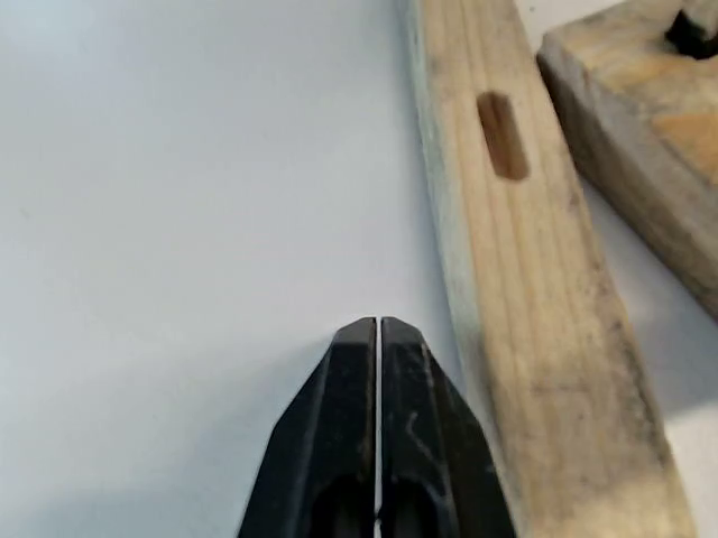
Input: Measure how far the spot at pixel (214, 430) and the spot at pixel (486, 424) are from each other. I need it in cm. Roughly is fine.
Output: It's about 7 cm.
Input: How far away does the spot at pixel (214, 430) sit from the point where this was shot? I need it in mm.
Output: It's about 96 mm away.
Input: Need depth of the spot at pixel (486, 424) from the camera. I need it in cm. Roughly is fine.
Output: It's about 7 cm away.
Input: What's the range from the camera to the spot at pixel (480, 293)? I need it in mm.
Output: 84 mm.
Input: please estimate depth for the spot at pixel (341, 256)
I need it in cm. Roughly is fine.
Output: The spot at pixel (341, 256) sits about 11 cm away.
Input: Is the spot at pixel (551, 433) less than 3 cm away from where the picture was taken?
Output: No
